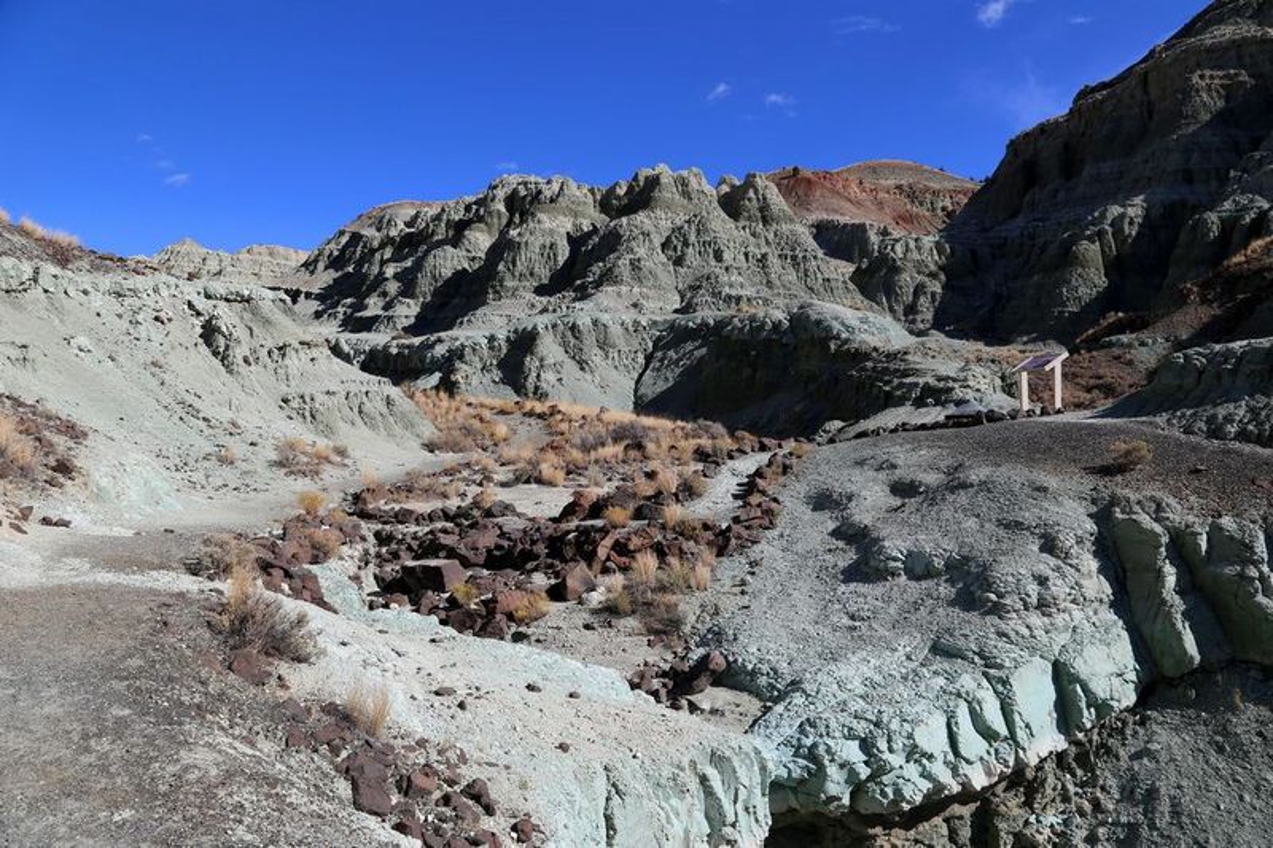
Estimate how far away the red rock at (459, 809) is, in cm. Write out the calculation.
Edge pixels: (442, 795), (481, 821)
Actual size ~ 29.5 cm
Size in pixels = sqrt((481 - 442)**2 + (821 - 795)**2) = 47 px
Focal length ~ 920 px
Depth = focal length * actual size / size in pixels = 920 * 29.5 / 47 = 577.4 cm
